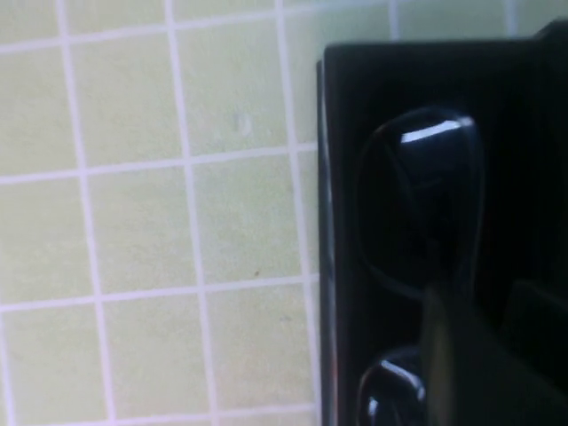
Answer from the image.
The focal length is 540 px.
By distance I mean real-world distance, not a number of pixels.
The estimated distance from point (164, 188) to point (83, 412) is 9.5 cm.
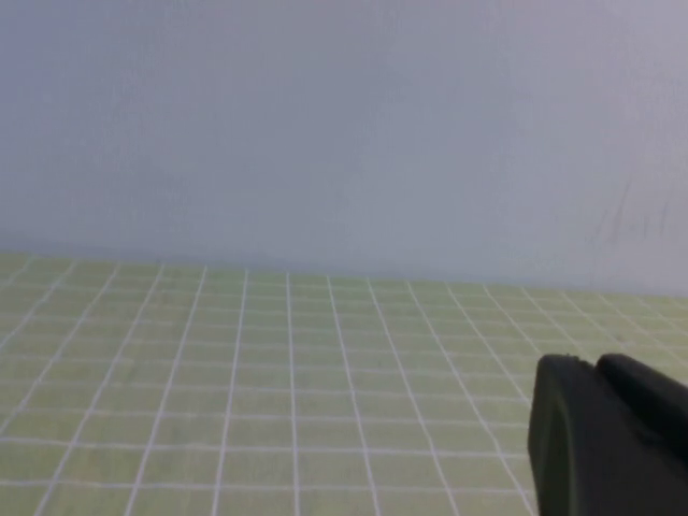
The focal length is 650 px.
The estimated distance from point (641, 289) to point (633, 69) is 28.2 cm.
